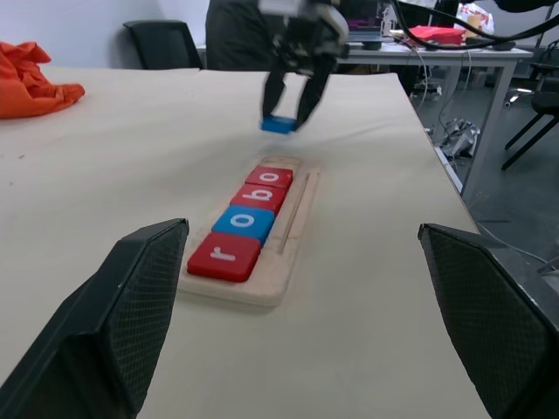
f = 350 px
Let me know the depth of the surface at 146,240. Give it in millimetres.
The camera is separated from the surface at 146,240 by 76 mm.
I'd like the distance from the camera to the surface at 356,231. Give it in millimetres.
From the viewpoint of this photo, the surface at 356,231 is 214 mm away.
Quick one: depth of the surface at 258,221? Give it in millimetres.
The surface at 258,221 appears at a camera distance of 202 mm.
Give me the range from the camera to the surface at 324,66. Give it in millimetres.
The surface at 324,66 lies at roughly 312 mm from the camera.
So how far away from us is the surface at 314,258 in this picture? Give it in millimetres.
Looking through the camera, the surface at 314,258 is about 191 mm away.
How far does the surface at 314,258 sit from the surface at 289,228? Give it in millimetres.
The actual distance between the surface at 289,228 and the surface at 314,258 is close to 25 mm.
